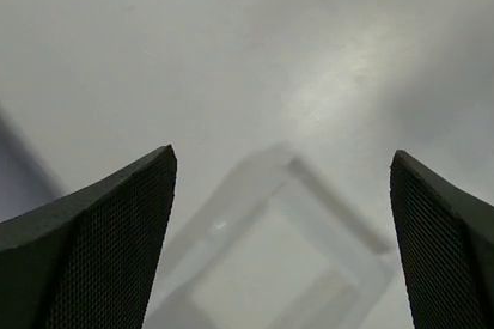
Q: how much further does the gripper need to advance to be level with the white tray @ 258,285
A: 5.4 cm
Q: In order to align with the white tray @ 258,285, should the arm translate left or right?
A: left
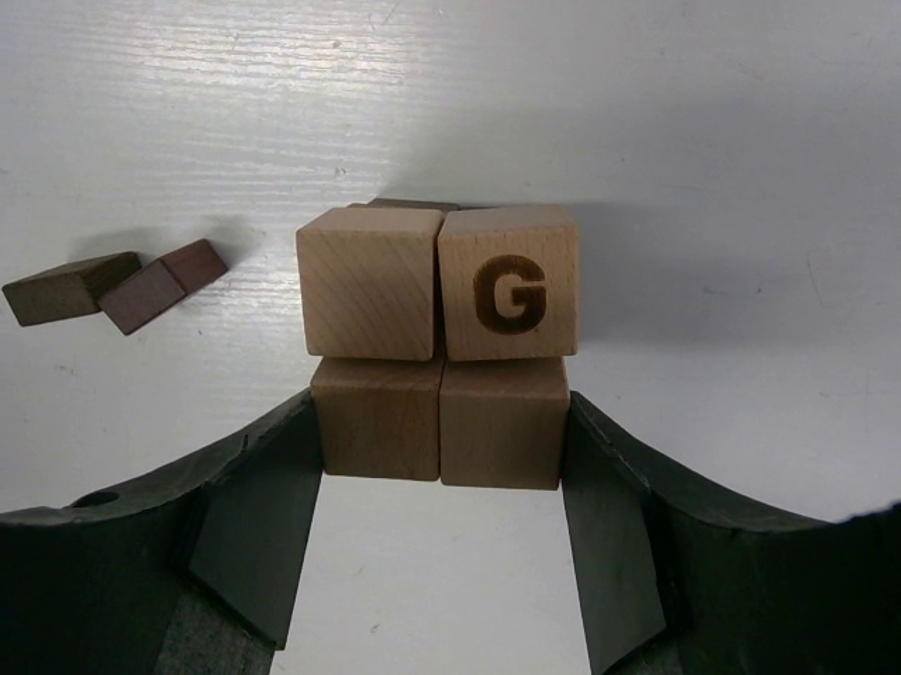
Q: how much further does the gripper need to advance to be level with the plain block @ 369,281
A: 0.6 cm
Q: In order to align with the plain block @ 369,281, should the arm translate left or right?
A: left
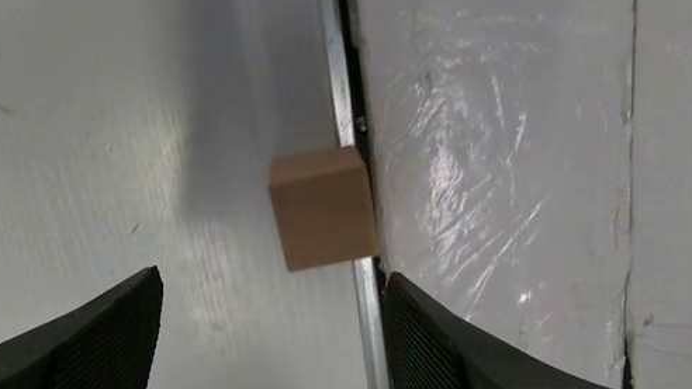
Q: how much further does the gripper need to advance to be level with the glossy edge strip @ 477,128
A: 5.9 cm
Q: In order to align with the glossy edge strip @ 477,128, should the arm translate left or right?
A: right
